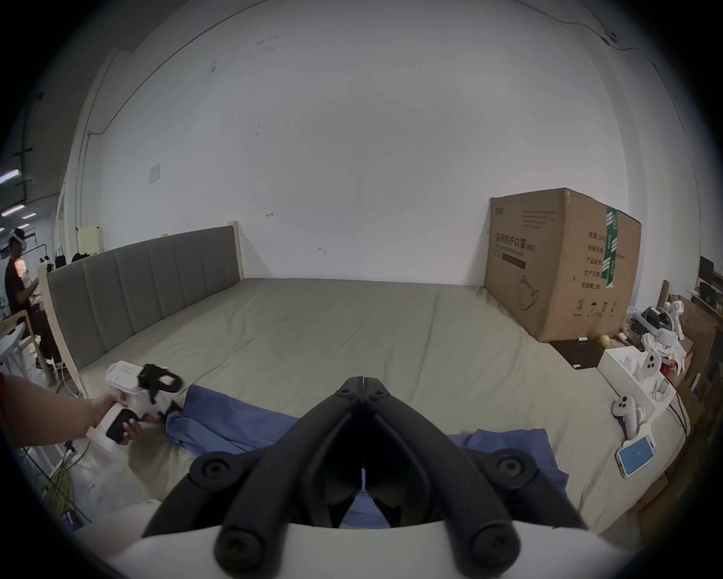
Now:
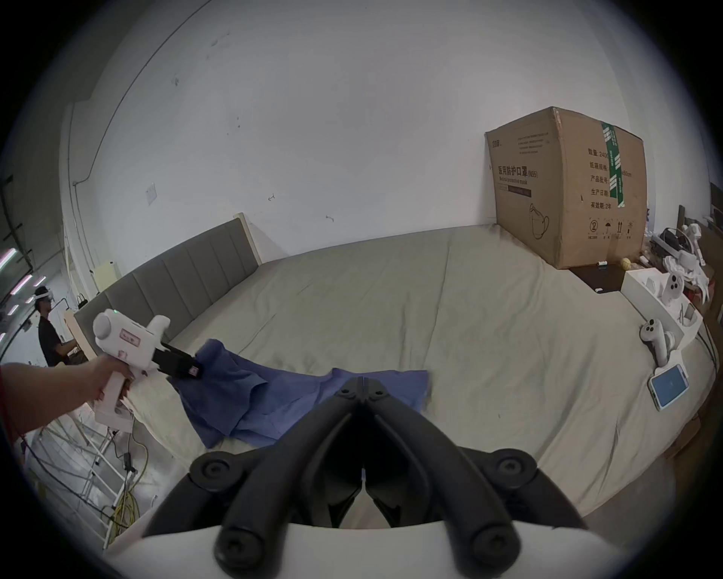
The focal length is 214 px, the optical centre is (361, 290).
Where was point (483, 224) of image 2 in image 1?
[470, 285]
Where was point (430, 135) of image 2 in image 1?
[438, 190]
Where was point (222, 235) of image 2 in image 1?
[212, 239]
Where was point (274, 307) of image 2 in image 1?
[250, 330]
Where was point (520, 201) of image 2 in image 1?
[513, 271]
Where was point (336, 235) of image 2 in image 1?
[324, 268]
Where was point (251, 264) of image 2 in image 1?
[233, 276]
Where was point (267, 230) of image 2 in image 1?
[257, 246]
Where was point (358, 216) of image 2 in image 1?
[351, 255]
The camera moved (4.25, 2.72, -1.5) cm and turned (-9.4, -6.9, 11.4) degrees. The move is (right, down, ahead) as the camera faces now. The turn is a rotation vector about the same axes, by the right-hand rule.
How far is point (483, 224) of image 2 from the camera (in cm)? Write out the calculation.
In image 1: (470, 285)
Lens distortion: too large to triangulate
Depth ≈ 103.0 cm
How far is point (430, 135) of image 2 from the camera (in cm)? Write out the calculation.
In image 1: (438, 190)
Lens distortion: too large to triangulate
Depth ≈ 85.9 cm
